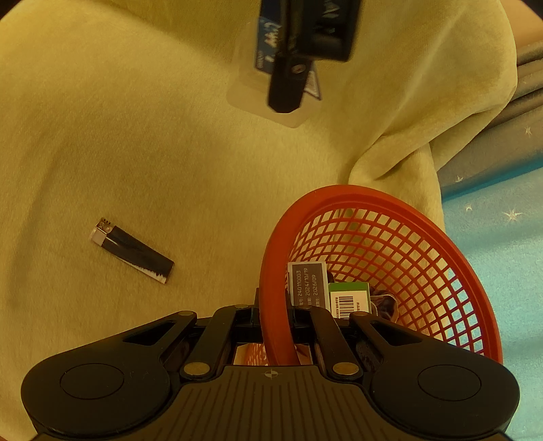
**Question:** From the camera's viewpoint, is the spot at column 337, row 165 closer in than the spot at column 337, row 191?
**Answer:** no

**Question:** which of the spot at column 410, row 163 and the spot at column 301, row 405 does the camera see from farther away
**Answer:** the spot at column 410, row 163

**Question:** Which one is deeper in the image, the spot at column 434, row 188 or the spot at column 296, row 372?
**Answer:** the spot at column 434, row 188

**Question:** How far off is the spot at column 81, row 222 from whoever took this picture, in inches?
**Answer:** approx. 5.5 inches

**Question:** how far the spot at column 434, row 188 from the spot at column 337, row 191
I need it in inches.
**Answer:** approx. 10.0 inches

